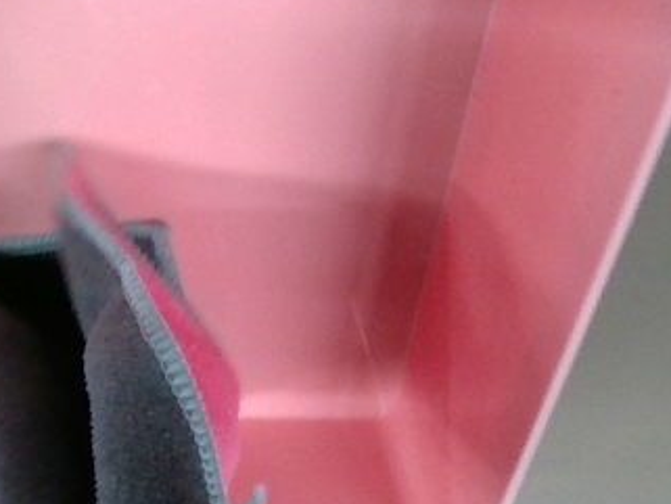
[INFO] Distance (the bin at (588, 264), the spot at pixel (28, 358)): 156 millimeters
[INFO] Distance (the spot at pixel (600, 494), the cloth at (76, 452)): 316 millimeters
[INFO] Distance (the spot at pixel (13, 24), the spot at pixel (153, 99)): 48 millimeters
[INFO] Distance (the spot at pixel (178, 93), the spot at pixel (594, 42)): 130 millimeters
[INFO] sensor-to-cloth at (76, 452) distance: 195 millimeters
